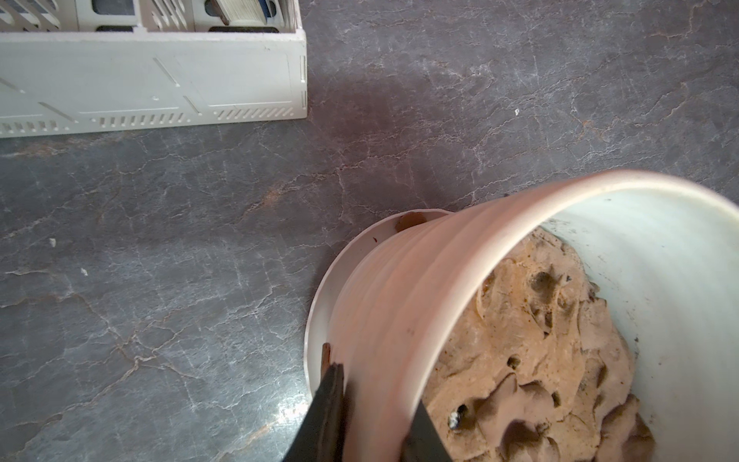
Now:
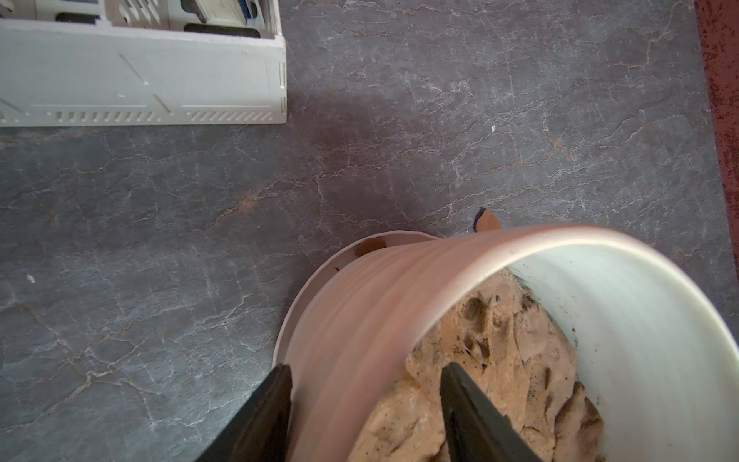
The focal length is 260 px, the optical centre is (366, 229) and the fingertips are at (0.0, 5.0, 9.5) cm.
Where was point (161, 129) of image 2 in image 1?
[191, 129]
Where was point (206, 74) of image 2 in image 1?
[231, 72]
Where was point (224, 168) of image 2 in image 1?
[249, 164]
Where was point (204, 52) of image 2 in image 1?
[230, 51]
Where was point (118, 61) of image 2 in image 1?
[153, 65]
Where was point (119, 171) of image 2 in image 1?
[155, 171]
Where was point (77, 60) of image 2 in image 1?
[117, 67]
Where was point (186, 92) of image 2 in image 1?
[213, 92]
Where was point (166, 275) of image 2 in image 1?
[200, 268]
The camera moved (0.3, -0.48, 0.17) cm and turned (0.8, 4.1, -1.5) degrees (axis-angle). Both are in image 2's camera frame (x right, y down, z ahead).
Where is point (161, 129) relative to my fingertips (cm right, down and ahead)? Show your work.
Same point in image 1: (191, 129)
Lens distortion: small
Without the rotation = (191, 129) rotated by (-0.8, -4.1, 1.5) degrees = (166, 123)
Shift in y = 123 - 129 = -6 px, too small to triangulate
Estimated depth: about 20.3 cm
Right of the camera: about -16.1 cm
Down from the camera: about -7.4 cm
Offset = (right, down, depth) - fingertips = (-16.1, -7.4, 20.3) - (0.0, 5.0, 9.5) = (-16.1, -12.4, 10.8) cm
Is that point where the fingertips would close? no
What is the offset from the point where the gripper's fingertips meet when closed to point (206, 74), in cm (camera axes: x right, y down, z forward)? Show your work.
Same point in image 1: (231, 72)
Lens distortion: small
Without the rotation = (231, 72) rotated by (-0.8, -4.1, 1.5) degrees = (212, 67)
Shift in y = 67 - 74 = -7 px, too small to triangulate
Estimated depth: about 15.8 cm
Right of the camera: about -9.8 cm
Down from the camera: about -8.9 cm
Offset = (right, down, depth) - fingertips = (-9.8, -8.9, 15.8) - (0.0, 5.0, 9.5) = (-9.8, -13.9, 6.3) cm
Is that point where the fingertips would close? no
